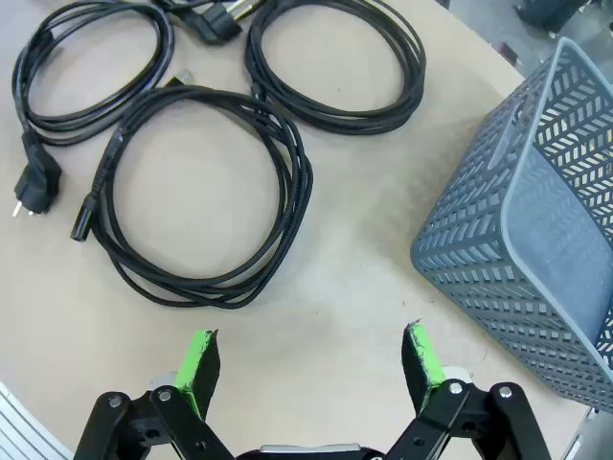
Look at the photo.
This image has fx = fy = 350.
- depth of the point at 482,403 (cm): 8.8
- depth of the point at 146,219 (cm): 24.1
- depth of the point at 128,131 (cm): 23.3
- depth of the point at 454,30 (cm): 32.3
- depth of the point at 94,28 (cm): 25.5
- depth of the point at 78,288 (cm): 22.4
